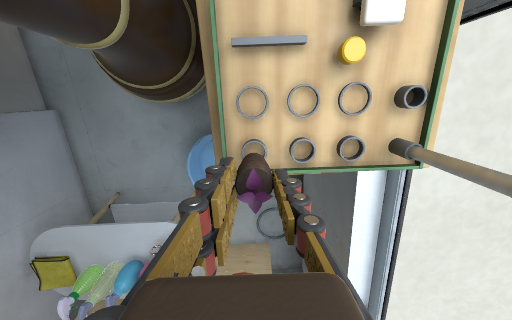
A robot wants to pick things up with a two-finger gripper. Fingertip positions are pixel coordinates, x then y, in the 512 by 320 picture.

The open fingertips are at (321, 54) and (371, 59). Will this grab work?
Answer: Yes

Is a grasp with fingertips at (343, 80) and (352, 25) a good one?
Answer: No

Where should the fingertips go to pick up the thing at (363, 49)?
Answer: [[341, 32], [352, 73]]

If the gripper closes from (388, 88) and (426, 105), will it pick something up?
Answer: Yes

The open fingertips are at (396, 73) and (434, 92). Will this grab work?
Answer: No

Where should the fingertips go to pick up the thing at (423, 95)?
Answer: [[402, 116], [411, 76]]

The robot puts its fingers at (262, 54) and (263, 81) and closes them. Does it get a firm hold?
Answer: No

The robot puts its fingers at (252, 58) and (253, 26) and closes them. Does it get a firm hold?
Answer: Yes

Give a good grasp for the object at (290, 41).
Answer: [[268, 56], [269, 28]]

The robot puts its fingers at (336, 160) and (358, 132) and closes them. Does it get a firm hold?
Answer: Yes

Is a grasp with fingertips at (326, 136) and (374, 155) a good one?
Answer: No

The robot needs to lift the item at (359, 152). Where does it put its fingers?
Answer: [[331, 142], [368, 148]]

